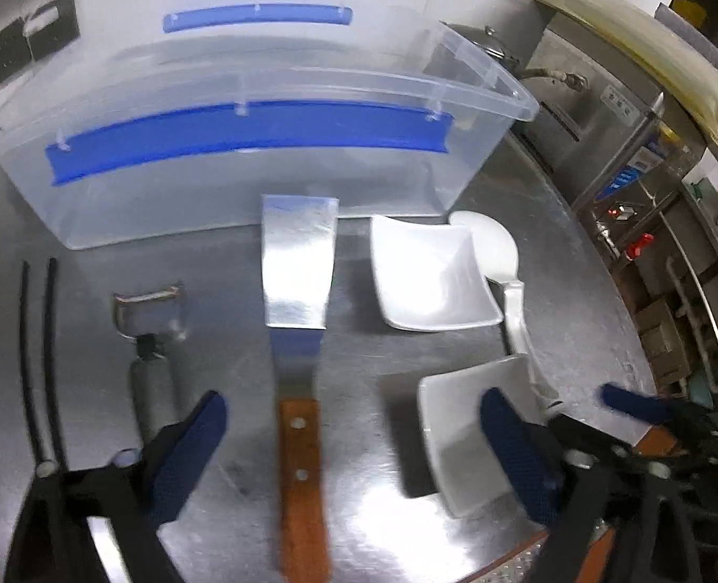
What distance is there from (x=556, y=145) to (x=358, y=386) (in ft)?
1.53

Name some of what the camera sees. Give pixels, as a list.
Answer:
- clear plastic bin (248, 178)

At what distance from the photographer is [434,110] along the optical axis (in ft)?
0.56

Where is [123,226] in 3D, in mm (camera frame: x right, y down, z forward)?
(-194, -56, 215)

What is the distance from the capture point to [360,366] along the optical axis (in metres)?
0.23

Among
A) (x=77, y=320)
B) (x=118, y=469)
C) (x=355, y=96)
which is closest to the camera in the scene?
(x=118, y=469)

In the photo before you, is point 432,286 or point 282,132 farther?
point 432,286

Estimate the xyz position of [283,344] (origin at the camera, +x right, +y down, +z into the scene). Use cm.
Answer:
(-5.4, 3.7, 22.8)

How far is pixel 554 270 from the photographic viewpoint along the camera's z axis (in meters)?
0.34

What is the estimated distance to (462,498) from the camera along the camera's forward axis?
0.15 meters

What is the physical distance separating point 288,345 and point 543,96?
1.689 ft

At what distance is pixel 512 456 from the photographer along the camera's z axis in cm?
8.0

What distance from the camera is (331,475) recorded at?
18.6cm

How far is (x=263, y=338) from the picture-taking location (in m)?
0.23

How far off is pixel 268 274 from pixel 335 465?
13.8 centimetres

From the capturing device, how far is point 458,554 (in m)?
0.17

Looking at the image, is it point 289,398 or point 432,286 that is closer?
point 289,398

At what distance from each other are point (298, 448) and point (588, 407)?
0.28 m
